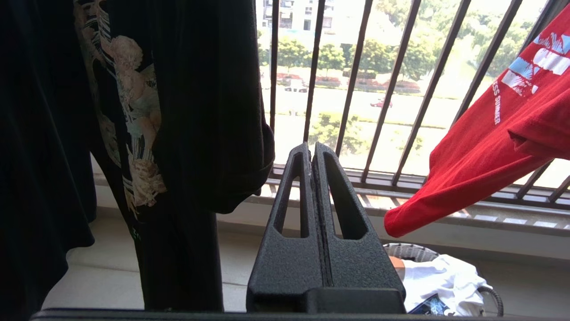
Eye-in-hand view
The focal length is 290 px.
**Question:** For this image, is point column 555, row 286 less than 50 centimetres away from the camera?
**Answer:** no

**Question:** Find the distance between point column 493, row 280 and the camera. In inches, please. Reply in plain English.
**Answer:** Measured from the camera, point column 493, row 280 is 50.0 inches away.

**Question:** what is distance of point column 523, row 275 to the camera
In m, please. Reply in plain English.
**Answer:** Point column 523, row 275 lies at roughly 1.291 metres from the camera.

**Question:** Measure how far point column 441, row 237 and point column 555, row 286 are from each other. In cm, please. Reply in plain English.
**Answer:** distance from point column 441, row 237 to point column 555, row 286 is roughly 52.4 centimetres

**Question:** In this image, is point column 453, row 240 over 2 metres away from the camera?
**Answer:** no

